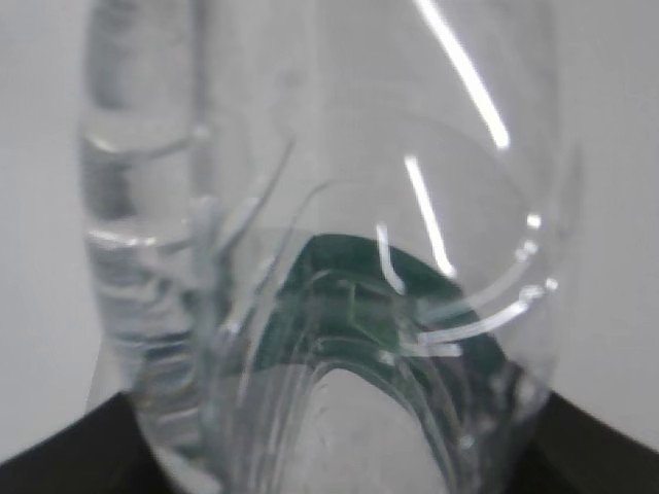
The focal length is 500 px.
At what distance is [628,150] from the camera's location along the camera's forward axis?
0.31 metres

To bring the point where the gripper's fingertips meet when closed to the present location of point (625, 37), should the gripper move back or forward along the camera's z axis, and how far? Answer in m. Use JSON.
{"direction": "forward", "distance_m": 0.197}

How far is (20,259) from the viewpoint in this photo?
0.40 metres

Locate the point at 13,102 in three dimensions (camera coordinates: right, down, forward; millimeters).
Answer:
(-238, -95, 382)

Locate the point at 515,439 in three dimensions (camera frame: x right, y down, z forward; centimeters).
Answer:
(2.8, 3.2, 7.8)

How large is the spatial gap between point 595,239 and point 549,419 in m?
0.28

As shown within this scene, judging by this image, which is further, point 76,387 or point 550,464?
point 76,387

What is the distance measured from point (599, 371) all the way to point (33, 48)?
0.46 m

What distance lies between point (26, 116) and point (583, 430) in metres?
0.44

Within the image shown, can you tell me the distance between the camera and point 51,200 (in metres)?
0.43

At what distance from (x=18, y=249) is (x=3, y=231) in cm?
2.0

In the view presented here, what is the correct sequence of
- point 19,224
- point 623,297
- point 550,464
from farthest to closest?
1. point 19,224
2. point 623,297
3. point 550,464

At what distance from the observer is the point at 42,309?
16.75 inches

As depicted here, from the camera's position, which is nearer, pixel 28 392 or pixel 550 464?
pixel 550 464

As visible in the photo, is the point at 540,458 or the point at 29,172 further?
the point at 29,172

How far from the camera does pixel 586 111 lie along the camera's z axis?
327 millimetres

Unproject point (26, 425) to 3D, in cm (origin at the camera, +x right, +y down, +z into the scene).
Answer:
(-25.6, 16.5, 42.6)

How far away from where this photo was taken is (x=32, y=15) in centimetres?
39.0

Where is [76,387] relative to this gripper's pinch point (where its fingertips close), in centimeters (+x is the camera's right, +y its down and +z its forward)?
(-23.0, 11.8, 34.0)

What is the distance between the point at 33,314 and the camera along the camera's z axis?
417 mm

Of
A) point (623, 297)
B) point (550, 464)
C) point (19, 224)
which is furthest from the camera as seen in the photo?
point (19, 224)

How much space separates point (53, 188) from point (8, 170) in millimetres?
48

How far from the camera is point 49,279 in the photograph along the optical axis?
0.43 metres

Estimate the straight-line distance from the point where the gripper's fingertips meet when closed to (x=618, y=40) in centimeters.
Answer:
30.5

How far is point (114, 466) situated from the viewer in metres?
0.06

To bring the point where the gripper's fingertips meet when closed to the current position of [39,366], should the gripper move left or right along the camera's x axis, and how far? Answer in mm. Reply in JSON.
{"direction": "left", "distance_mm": 244}
